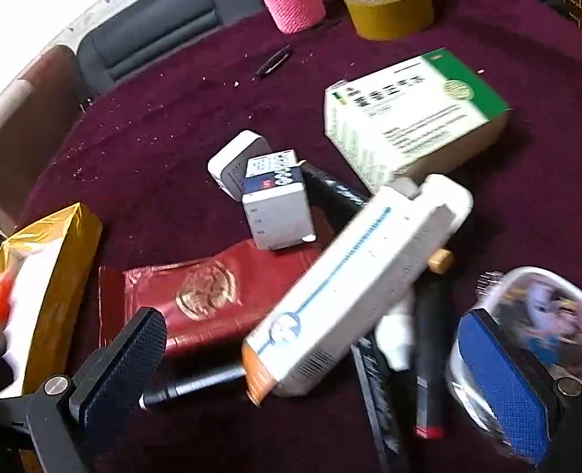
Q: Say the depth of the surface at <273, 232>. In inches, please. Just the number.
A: 8.2
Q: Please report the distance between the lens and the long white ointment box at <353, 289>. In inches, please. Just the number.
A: 6.5
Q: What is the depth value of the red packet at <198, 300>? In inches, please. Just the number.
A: 8.4
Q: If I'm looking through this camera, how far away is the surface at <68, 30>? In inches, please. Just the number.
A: 56.1
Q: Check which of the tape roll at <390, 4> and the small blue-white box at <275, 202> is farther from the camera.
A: tape roll
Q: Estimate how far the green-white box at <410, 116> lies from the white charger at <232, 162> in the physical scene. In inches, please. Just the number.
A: 5.7
